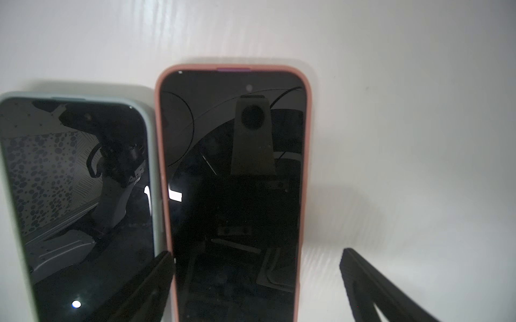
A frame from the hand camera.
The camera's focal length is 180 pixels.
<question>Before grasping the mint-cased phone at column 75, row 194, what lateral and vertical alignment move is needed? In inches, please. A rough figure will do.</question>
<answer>left 4 in, then up 1 in</answer>
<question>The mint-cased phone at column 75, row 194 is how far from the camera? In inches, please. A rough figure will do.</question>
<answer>4 in</answer>
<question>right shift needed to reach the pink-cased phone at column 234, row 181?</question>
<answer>no</answer>
